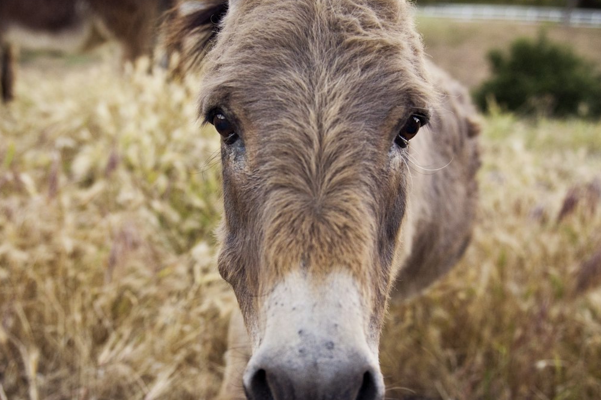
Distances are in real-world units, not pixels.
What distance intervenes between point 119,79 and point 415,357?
17.2ft

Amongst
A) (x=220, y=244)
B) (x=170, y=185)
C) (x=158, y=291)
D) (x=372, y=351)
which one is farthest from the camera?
(x=170, y=185)

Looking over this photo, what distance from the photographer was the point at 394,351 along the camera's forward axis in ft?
10.8

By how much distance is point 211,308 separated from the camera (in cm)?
290

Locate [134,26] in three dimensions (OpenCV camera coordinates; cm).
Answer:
(-251, -262, 749)

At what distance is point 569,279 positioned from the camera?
3733 millimetres

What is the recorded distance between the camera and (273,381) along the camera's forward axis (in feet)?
3.91

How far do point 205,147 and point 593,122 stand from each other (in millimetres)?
18426

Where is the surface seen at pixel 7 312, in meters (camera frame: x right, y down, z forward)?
(-1.67, 0.64, 2.76)

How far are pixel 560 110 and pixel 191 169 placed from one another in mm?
21532

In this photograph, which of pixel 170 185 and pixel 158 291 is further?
pixel 170 185

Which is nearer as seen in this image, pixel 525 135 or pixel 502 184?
pixel 502 184

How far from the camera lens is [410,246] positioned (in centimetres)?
252

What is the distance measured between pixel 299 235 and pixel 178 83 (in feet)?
11.3

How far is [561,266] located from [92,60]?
3230cm

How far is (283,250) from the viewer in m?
1.36

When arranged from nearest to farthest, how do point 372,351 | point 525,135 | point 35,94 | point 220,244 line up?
point 372,351 → point 220,244 → point 35,94 → point 525,135

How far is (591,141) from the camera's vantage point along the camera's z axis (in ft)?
33.2

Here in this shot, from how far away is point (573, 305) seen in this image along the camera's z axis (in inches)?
138

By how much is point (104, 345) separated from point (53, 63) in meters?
32.4

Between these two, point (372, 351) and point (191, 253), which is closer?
point (372, 351)

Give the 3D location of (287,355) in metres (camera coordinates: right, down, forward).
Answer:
(-0.03, 0.38, 1.17)

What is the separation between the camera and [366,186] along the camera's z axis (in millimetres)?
1524
